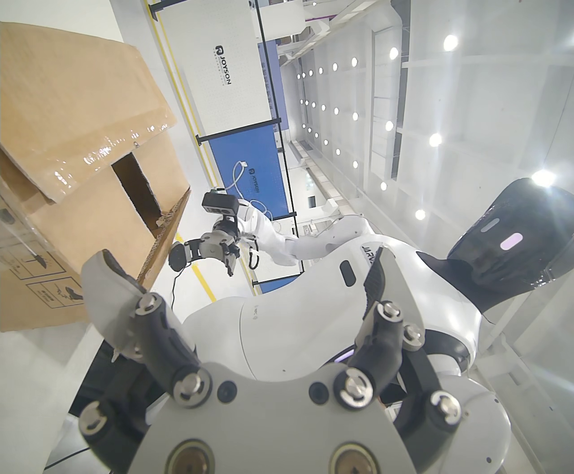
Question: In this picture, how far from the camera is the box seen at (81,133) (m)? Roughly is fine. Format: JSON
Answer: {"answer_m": 0.18}

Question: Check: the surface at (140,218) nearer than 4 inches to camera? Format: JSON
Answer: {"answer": false}

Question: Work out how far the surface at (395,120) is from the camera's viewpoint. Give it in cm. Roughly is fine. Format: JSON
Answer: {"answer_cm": 480}

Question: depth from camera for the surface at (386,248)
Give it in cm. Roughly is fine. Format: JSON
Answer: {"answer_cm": 11}

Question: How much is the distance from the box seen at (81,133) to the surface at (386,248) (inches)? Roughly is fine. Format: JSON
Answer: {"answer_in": 10}

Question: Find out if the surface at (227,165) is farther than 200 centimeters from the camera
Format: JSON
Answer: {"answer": true}

